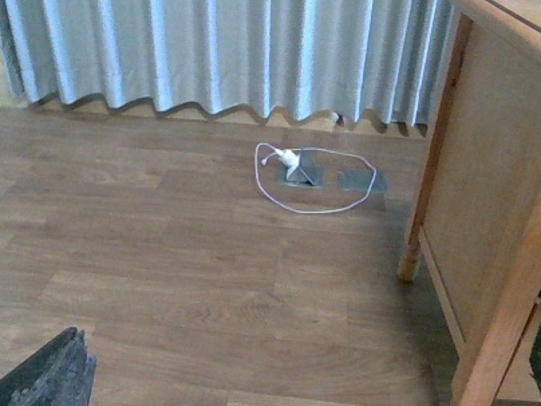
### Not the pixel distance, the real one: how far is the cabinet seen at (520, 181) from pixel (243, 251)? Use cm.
63 centimeters

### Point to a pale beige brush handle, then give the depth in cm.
I can't see the pale beige brush handle here.

